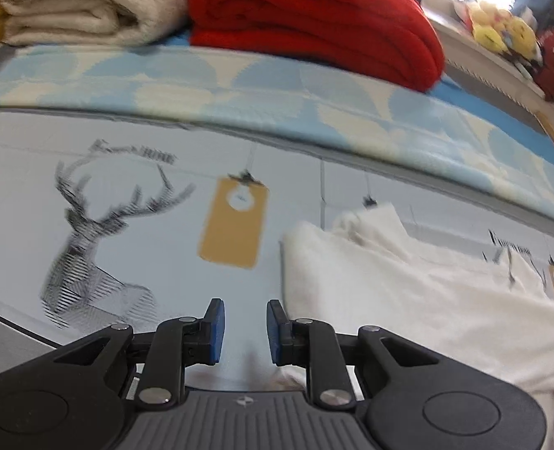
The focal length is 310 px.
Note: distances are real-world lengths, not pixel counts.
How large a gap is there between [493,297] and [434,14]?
1.17 metres

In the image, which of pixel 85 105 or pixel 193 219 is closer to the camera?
pixel 193 219

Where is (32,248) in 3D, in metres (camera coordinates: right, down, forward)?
(-0.256, 0.024, 0.249)

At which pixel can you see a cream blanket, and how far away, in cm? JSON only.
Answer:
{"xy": [82, 2], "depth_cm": 44.0}

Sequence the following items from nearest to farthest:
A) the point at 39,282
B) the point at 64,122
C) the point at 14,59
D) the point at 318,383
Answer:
the point at 318,383, the point at 39,282, the point at 64,122, the point at 14,59

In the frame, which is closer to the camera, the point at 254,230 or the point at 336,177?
the point at 254,230

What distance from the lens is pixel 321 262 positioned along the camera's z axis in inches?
11.69

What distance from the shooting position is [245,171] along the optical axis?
1.211 ft

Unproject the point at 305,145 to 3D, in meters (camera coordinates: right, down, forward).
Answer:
(0.041, -0.112, 0.423)

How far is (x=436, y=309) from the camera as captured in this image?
1.011 feet

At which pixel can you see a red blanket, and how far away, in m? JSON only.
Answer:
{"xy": [310, 10], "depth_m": 0.476}

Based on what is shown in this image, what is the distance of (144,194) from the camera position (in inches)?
12.59

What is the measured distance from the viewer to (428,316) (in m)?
0.30

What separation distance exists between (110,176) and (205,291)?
0.608ft

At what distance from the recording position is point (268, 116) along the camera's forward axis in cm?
43.1

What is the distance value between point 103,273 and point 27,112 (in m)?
0.36

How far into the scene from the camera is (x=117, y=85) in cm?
43.0

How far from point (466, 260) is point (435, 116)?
0.35m

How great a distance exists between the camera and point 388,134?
475 mm
